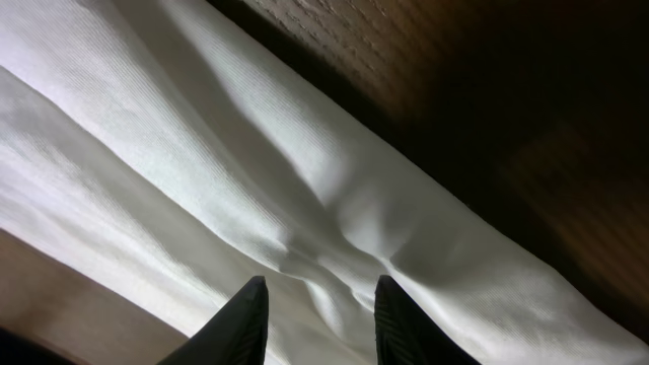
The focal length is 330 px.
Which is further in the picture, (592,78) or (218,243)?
(218,243)

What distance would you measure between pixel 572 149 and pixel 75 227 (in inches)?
6.85

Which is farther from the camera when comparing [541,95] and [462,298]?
[462,298]

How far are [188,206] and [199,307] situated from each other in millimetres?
60

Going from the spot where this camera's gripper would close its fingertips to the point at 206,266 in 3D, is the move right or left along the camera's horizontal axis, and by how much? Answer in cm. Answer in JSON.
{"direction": "left", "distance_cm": 4.5}

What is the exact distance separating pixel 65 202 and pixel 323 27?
117mm

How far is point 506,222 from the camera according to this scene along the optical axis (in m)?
0.102

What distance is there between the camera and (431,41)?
0.257 feet

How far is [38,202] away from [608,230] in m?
0.201

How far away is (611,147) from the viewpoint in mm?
84

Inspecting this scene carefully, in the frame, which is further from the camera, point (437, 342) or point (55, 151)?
point (55, 151)

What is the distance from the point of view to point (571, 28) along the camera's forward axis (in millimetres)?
71

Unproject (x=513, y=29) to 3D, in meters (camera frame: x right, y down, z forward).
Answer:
(0.043, -0.034, 0.074)

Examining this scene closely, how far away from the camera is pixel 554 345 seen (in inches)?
4.36

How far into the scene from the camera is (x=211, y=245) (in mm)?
128

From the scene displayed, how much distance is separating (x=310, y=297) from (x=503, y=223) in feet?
0.243

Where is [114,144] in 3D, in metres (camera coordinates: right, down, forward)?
(-0.066, -0.012, 0.105)

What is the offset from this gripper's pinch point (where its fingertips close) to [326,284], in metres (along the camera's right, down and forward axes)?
(0.002, 0.003, 0.025)

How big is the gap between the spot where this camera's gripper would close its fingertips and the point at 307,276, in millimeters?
24

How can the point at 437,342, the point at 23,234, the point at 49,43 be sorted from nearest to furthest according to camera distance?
the point at 437,342
the point at 49,43
the point at 23,234

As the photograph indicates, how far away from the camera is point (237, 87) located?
0.294ft

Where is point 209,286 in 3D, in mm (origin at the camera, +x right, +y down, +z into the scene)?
(-45, 42, 132)

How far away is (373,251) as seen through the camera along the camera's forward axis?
107mm

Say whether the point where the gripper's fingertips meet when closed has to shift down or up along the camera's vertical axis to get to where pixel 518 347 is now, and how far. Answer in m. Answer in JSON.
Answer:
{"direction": "down", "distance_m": 0.023}

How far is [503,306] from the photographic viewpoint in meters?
0.107

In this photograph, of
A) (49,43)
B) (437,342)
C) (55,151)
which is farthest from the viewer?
(55,151)

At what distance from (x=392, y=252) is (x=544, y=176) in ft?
0.159
